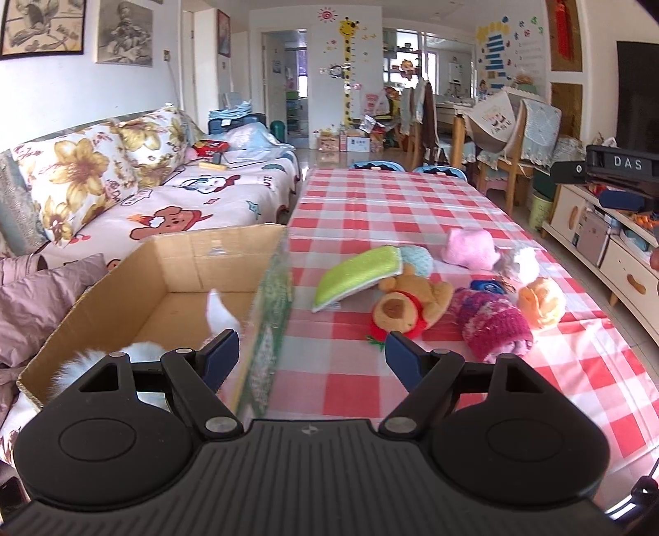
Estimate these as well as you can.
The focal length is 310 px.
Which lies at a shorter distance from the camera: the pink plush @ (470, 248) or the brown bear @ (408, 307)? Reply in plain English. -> When the pink plush @ (470, 248) and the brown bear @ (408, 307) are compared by distance to the camera, the closer is the brown bear.
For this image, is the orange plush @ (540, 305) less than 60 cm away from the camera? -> yes
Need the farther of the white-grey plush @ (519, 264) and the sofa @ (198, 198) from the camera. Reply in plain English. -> Seen from the camera, of the white-grey plush @ (519, 264) and the sofa @ (198, 198) the further one is the sofa.
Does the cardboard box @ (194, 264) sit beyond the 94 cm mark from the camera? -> no
